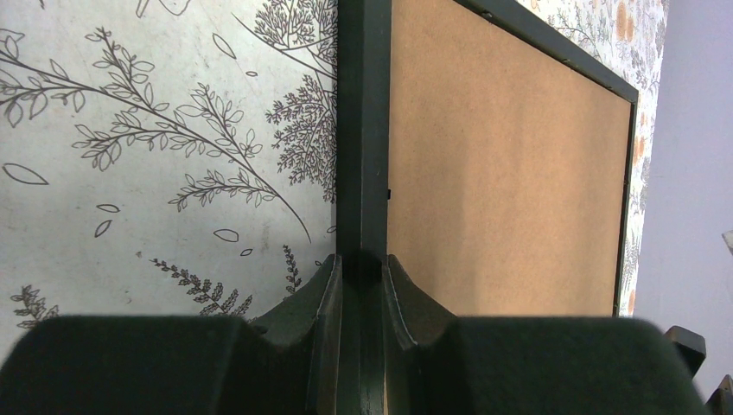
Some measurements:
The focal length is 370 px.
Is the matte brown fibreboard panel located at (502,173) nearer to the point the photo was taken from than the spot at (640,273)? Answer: yes
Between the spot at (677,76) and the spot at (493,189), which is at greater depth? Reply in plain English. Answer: The spot at (677,76) is the more distant one.
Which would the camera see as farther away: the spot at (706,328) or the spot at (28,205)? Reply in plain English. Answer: The spot at (706,328), it's more distant.
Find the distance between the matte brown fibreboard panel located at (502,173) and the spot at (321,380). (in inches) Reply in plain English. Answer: Somewhere around 7.8 inches.
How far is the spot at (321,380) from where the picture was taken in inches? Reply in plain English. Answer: Close to 2.6 inches.
